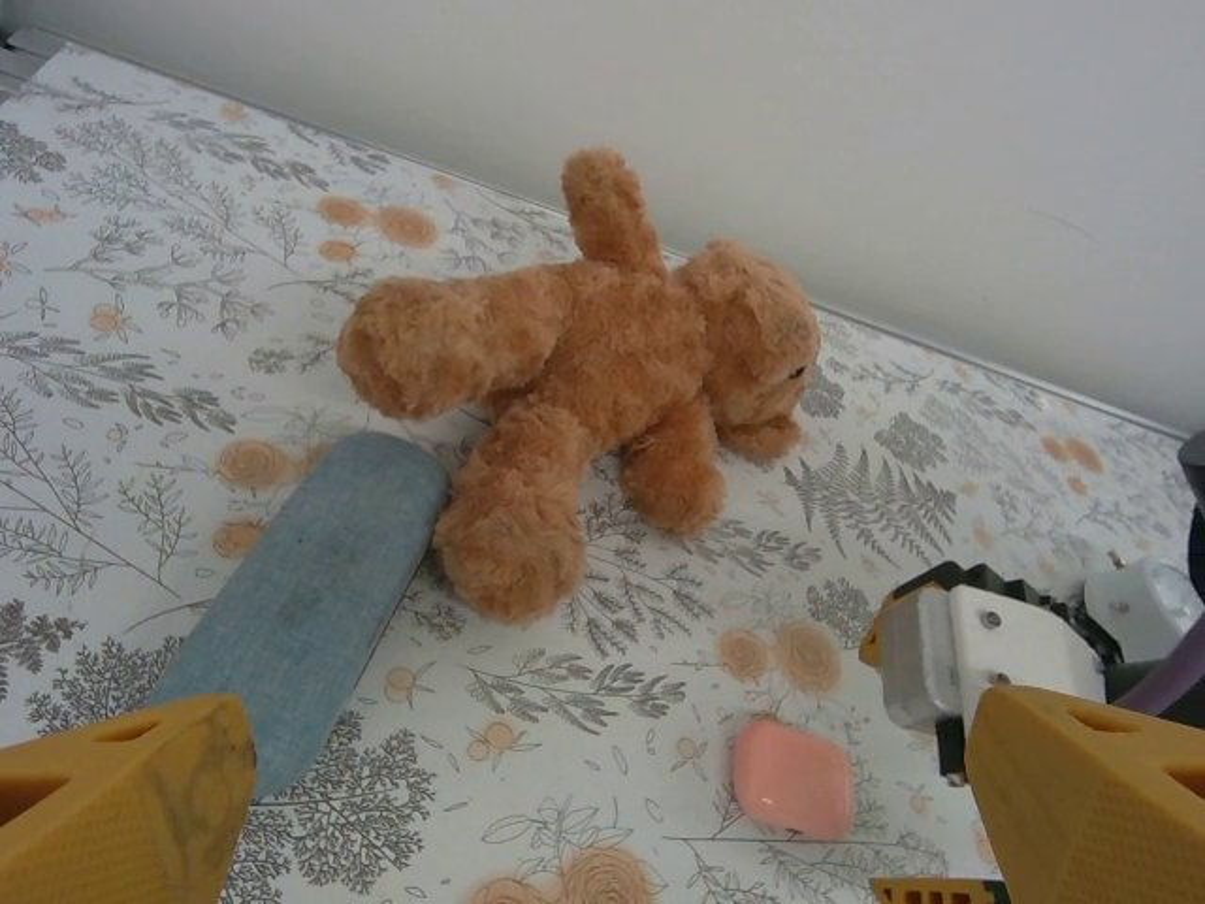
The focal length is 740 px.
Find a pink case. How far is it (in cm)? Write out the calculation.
Location: (795, 776)
Edges: (730, 757), (856, 807)
Span in the image = √((856 - 730)² + (807 - 757)²) = 136 px
Physical span ≈ 6.3 cm
Distance from the camera = focal length × physical span / span in the image = 740 × 6.3 / 136 = 34.3 cm
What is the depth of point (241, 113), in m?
0.49
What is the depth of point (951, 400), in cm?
63.0
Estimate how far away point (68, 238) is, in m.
0.38
